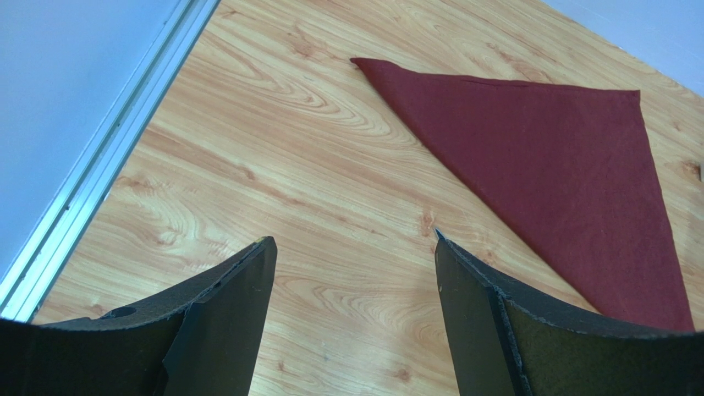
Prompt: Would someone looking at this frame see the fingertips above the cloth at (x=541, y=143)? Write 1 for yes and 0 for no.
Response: 0

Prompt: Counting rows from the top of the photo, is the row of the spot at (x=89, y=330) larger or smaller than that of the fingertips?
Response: larger

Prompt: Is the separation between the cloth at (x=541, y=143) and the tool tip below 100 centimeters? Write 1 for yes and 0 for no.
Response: 1

